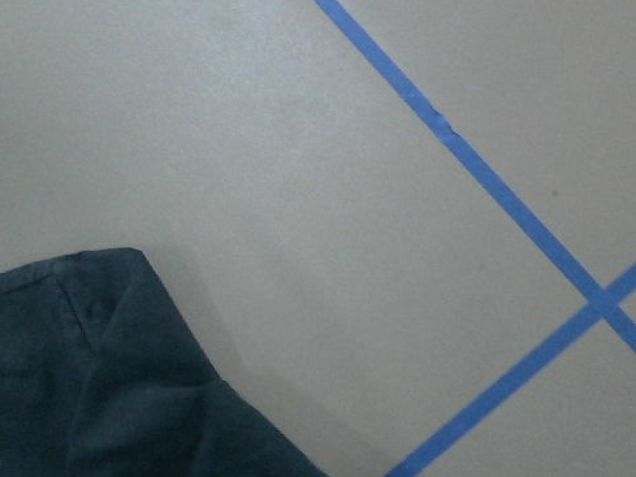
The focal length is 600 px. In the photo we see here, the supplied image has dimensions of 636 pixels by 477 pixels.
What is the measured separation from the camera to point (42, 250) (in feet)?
1.106

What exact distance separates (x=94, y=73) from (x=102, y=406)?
0.192 m

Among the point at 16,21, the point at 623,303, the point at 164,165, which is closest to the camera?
the point at 623,303

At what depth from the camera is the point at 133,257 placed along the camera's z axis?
324 millimetres

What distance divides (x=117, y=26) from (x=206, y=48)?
0.187 ft

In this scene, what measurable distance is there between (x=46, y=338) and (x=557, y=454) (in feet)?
0.894

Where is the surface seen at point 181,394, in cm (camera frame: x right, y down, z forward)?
(-6.8, 7.8, 29.7)

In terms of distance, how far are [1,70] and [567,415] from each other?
37.1 cm

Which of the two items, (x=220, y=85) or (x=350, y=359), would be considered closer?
(x=350, y=359)

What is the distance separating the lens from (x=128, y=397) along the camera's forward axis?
0.989ft

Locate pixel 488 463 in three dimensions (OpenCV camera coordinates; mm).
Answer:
(85, 112, 300)

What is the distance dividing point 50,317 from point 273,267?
126 mm

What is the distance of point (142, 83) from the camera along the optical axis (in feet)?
1.149

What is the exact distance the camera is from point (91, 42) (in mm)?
357

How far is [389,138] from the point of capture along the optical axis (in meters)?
0.334

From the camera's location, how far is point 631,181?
0.320 meters

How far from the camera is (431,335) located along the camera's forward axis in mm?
313

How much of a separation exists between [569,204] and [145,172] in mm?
232

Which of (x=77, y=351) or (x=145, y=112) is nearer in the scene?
(x=77, y=351)

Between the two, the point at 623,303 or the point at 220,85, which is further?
the point at 220,85

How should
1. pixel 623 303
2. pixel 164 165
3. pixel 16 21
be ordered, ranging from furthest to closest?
pixel 16 21, pixel 164 165, pixel 623 303

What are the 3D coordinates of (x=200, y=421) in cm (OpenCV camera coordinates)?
(-5.8, 9.1, 29.4)

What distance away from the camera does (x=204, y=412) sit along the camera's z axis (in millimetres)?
294
